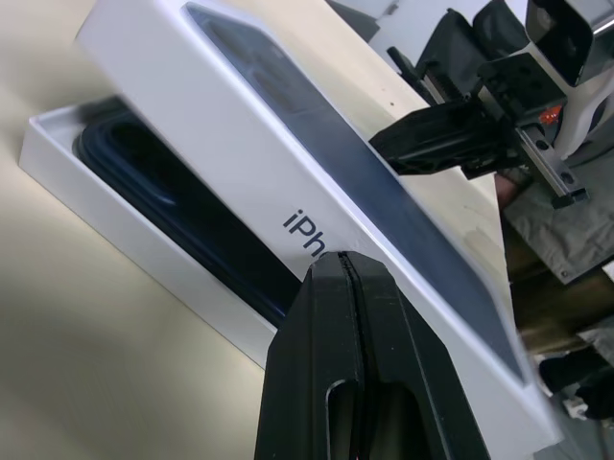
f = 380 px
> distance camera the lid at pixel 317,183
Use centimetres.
Looks like 9.8 centimetres.
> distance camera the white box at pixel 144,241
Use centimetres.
Looks like 12.3 centimetres.
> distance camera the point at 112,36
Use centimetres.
Looks like 9.6 centimetres.
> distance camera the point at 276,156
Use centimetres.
Looks like 9.8 centimetres.
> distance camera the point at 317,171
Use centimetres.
Looks like 9.8 centimetres.
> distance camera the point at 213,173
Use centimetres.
Looks like 10.4 centimetres.
